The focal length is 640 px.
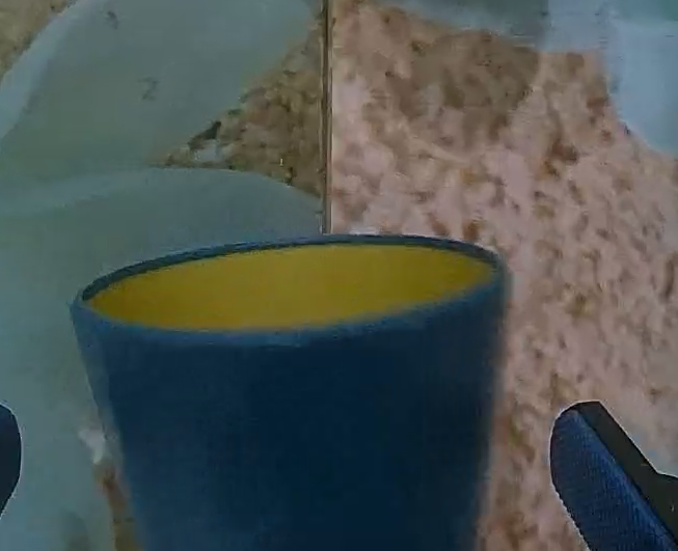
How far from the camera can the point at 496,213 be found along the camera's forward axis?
16.2 cm

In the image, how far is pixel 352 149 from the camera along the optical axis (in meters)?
0.15

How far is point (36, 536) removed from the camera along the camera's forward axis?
5.71 inches

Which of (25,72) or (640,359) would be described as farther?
(640,359)

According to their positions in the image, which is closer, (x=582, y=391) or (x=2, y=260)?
(x=2, y=260)

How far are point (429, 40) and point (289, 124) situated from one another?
0.141 ft

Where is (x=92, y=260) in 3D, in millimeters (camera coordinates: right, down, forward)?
(-58, -3, 142)

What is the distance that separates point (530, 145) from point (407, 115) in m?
0.04

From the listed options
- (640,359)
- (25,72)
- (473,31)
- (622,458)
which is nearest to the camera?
(622,458)

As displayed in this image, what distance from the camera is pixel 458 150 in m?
0.16

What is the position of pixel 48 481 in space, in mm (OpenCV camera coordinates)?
(-73, 54, 144)

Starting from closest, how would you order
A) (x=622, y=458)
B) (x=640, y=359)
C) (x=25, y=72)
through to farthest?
(x=622, y=458) < (x=25, y=72) < (x=640, y=359)

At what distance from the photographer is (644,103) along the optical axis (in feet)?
0.56

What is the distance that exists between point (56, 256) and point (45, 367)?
0.03m

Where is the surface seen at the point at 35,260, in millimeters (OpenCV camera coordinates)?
(-72, -3, 139)

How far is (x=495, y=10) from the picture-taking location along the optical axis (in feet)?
0.52

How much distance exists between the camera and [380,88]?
15.3cm

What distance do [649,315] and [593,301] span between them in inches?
0.89

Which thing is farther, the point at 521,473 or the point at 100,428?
the point at 521,473

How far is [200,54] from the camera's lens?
0.14 meters

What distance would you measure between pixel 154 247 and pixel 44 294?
29 mm

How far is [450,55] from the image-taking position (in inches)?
6.14

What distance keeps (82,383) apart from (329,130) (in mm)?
86
